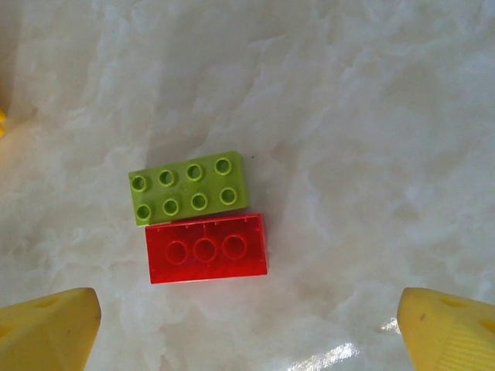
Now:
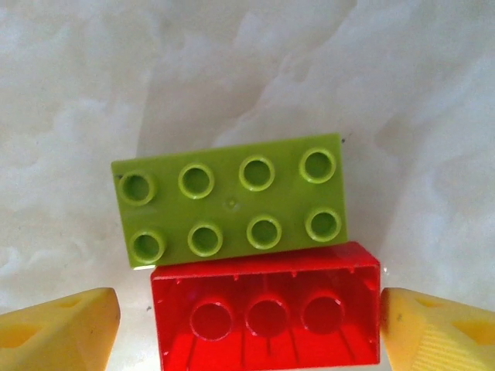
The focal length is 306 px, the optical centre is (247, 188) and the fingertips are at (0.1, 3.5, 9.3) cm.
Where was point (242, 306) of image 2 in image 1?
[191, 244]
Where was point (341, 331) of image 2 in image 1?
[245, 256]
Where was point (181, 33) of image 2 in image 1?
[165, 110]
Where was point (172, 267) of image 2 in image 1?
[156, 223]
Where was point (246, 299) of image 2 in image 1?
[193, 240]
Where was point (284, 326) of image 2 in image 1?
[213, 254]
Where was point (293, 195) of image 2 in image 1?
[212, 182]
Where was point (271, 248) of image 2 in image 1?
[203, 209]
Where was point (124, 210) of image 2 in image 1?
[133, 195]
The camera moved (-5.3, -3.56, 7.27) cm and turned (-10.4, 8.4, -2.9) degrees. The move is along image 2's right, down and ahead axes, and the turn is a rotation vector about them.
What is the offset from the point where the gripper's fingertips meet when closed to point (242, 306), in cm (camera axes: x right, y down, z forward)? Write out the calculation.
Match in image 1: (191, 244)
Lens distortion: small
With the camera's turn undone = (191, 244) rotated by (10.4, -8.4, 2.9) degrees = (143, 185)
Disparity in y = 185 - 306 = -121 px
Pixels from centre = 185 - 188 = -3 px
Depth = (focal length · move down - pixels from centre · move ahead) / disparity = (306 · (-3.56) - (-3) · 7.27) / (-121) = (-1089.36 - (-21.81)) / (-121) = -1067.55 / (-121) = 8.8 cm
Right of the camera = (x - centre x) · depth / focal length = (242 - 247) · 8.8 / 306 = -0.1 cm
Down from the camera = (y - centre y) · depth / focal length = (306 - 188) · 8.8 / 306 = 3.4 cm
Offset = (right, down, depth) - fingertips = (-0.1, 3.4, 8.8) - (0.1, 3.5, 9.3) = (-0.2, -0.1, -0.5) cm
If I closed now, would that point be between the fingertips? yes
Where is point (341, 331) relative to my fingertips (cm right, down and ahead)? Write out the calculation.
Match in image 1: (245, 256)
Lens distortion: small
With the camera's turn undone = (245, 256) rotated by (10.4, -8.4, 2.9) degrees = (198, 198)
Disparity in x = 198 - 341 = -143 px
Pixels from centre = 198 - 247 = -49 px
Depth = (focal length · move right - pixels from centre · move ahead) / disparity = (306 · (-5.3) - (-49) · 7.27) / (-143) = (-1621.8 - (-356.23)) / (-143) = -1265.57 / (-143) = 8.9 cm
Right of the camera = (x - centre x) · depth / focal length = (341 - 247) · 8.9 / 306 = 2.7 cm
Down from the camera = (y - centre y) · depth / focal length = (331 - 188) · 8.9 / 306 = 4.2 cm
Offset = (right, down, depth) - fingertips = (2.7, 4.2, 8.9) - (0.1, 3.5, 9.3) = (2.6, 0.7, -0.4) cm
If I closed now, would that point be between the fingertips? maybe
